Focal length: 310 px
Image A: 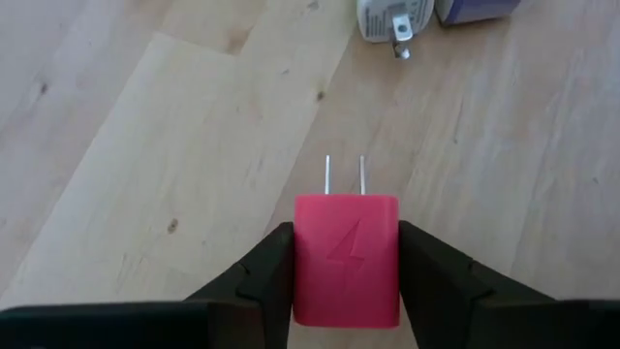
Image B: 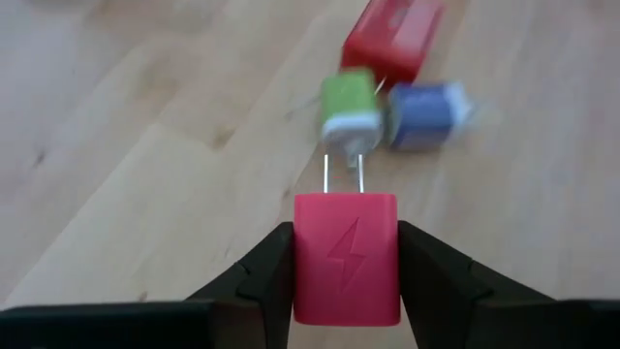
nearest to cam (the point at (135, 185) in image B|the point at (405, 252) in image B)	the point at (405, 252) in image B
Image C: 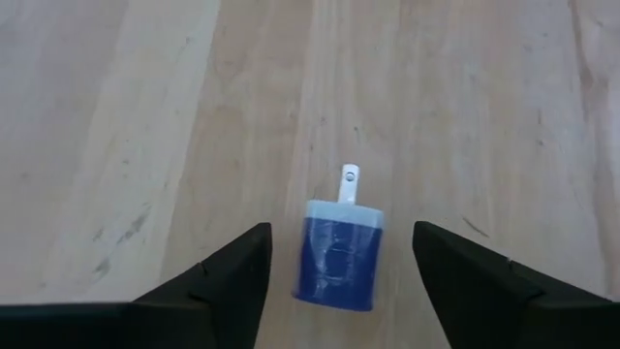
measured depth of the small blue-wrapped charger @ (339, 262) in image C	10 centimeters
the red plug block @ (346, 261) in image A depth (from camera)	9 centimeters
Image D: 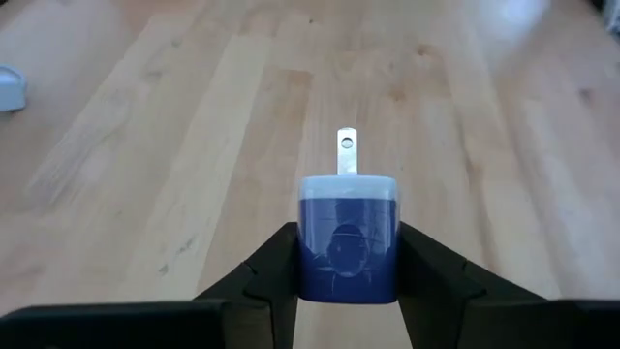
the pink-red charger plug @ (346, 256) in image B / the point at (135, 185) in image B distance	13 centimeters
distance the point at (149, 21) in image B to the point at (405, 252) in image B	23 centimeters
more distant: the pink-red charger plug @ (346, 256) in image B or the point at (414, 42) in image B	the point at (414, 42) in image B
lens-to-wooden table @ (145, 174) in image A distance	14 centimeters
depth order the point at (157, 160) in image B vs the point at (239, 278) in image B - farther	the point at (157, 160) in image B
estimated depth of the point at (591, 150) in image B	19 centimeters
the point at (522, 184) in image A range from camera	12 centimeters
